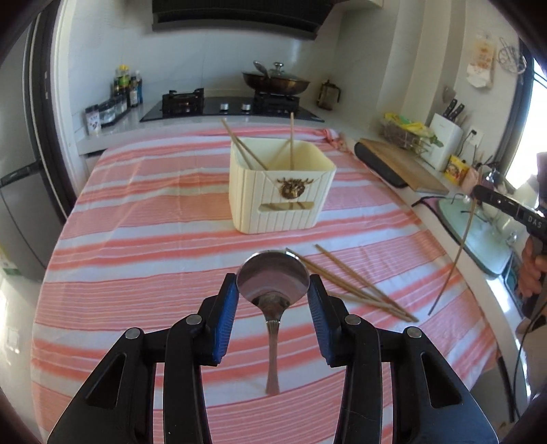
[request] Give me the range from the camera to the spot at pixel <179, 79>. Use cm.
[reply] roughly 87.9 centimeters
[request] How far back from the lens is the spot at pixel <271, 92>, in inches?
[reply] roughly 31.0 inches
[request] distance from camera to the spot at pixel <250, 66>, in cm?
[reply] roughly 94.3 centimeters
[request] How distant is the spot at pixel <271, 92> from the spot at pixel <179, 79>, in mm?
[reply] roughly 563 millimeters
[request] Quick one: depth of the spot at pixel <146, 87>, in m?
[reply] roughly 0.833 meters
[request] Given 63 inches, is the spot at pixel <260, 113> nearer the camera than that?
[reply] yes
